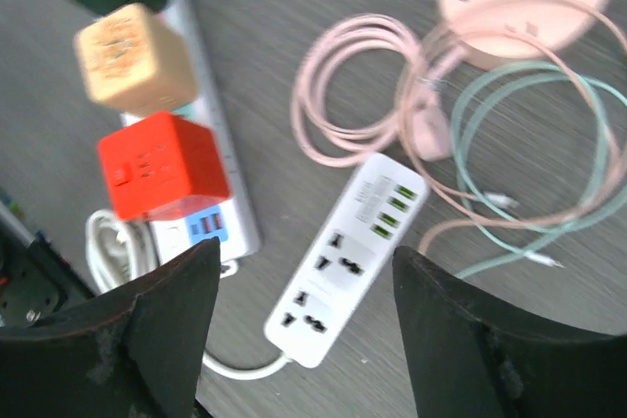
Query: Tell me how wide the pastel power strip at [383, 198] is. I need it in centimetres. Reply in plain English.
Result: Somewhere near 4.9 cm.
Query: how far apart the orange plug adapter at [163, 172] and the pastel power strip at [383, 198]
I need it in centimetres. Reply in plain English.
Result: Roughly 14.6 cm in a straight line.
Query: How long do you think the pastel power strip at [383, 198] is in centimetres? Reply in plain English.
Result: 15.8 cm, roughly.
